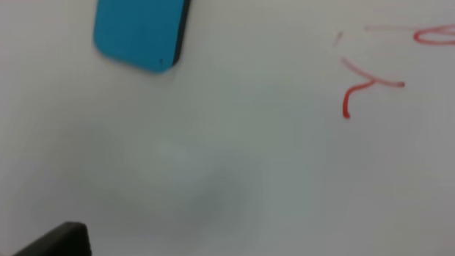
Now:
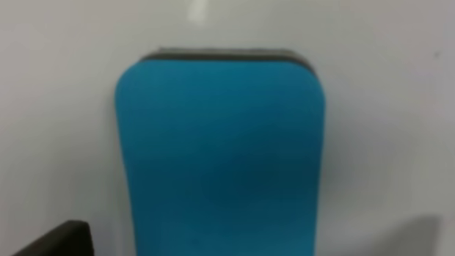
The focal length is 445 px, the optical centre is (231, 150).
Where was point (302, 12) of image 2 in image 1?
out of view
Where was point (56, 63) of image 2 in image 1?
out of view
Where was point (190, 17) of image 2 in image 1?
out of view
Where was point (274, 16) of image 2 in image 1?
out of view
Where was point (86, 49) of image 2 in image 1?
out of view
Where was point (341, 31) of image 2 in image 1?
out of view
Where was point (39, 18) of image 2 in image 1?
out of view
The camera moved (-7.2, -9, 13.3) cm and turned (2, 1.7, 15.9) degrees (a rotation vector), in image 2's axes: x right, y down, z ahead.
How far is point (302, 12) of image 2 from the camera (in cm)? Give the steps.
Match in image 1: out of view, so can't triangulate
Depth ≈ 11.1 cm
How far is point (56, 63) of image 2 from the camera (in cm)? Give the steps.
Match in image 1: out of view, so can't triangulate
Depth ≈ 12.3 cm
